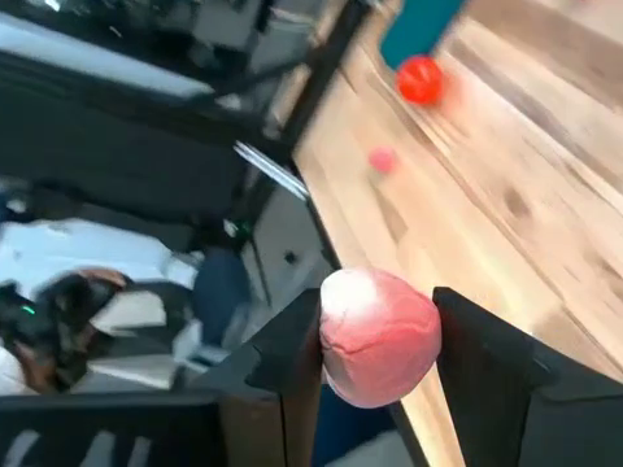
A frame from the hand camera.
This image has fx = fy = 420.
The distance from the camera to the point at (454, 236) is 44 centimeters.
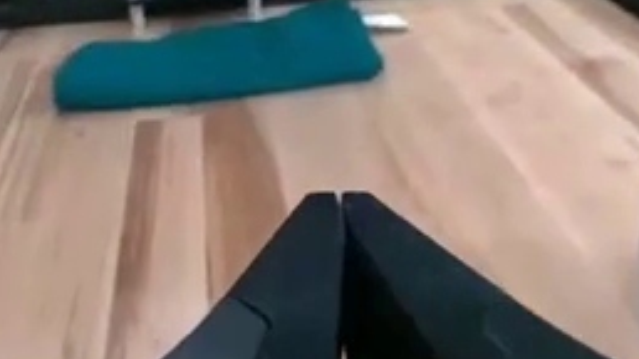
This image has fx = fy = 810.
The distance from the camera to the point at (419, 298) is 8 centimeters.
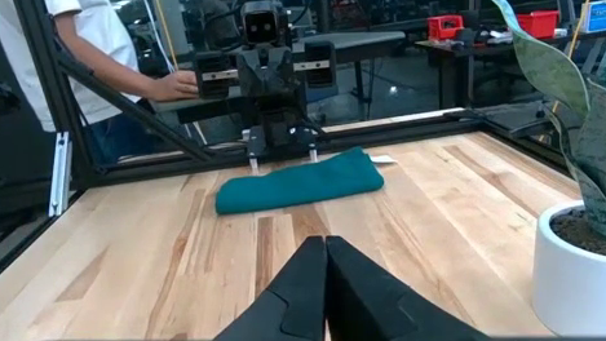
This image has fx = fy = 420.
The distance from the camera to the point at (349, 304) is 8 centimeters.
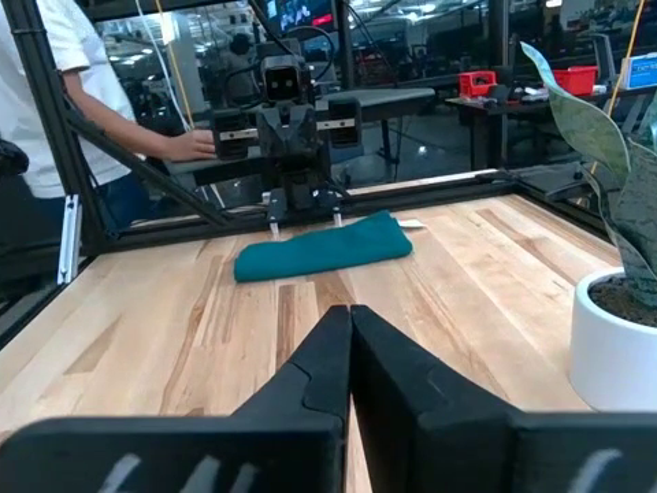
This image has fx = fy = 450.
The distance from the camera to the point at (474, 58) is 363 centimeters.
